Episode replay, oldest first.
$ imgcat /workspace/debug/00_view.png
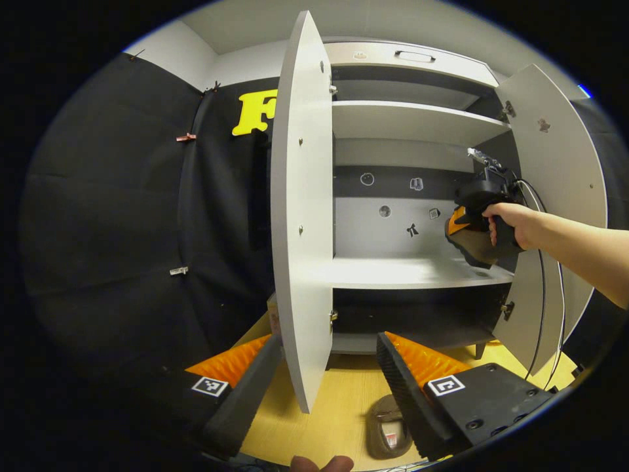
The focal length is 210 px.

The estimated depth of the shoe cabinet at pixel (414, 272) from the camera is 45 cm.
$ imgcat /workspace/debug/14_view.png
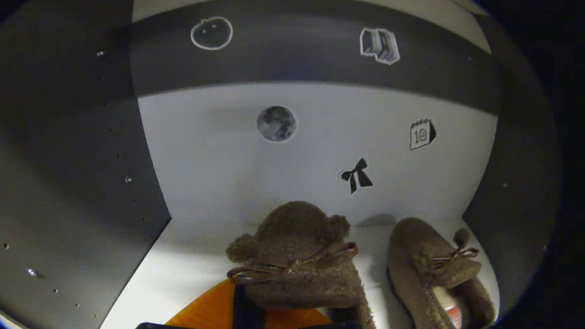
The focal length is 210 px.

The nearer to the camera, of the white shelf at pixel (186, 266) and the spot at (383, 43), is the spot at (383, 43).
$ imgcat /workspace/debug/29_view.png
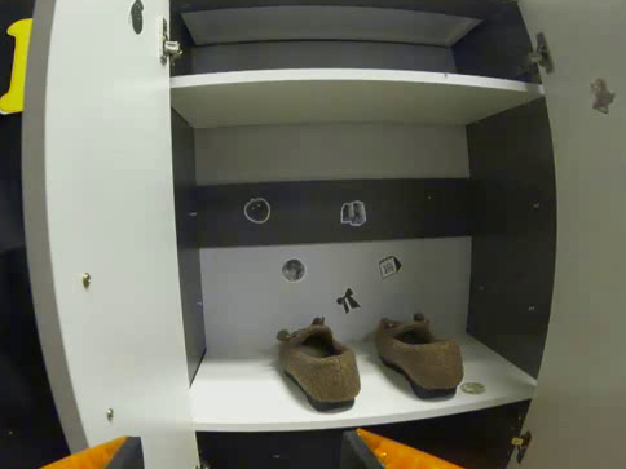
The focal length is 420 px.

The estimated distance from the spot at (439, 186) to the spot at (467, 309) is 26 cm.
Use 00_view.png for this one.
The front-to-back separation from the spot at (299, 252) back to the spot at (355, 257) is 43 cm.
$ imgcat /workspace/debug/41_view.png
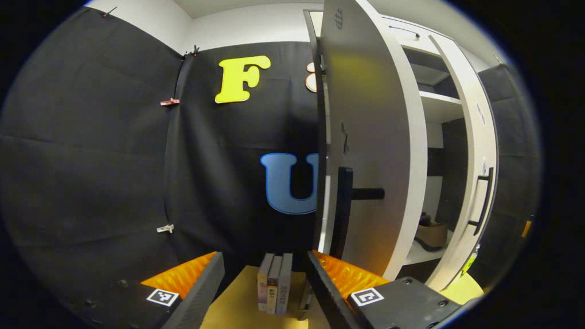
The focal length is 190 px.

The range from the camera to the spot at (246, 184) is 84 cm.
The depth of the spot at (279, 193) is 85 cm.
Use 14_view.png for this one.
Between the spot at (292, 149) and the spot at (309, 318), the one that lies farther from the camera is the spot at (292, 149).
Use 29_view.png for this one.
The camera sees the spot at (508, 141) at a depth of 57 cm.
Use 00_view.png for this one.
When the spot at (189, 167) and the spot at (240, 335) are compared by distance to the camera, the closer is the spot at (189, 167).
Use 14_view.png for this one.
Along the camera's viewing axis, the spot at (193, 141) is 21 cm out.
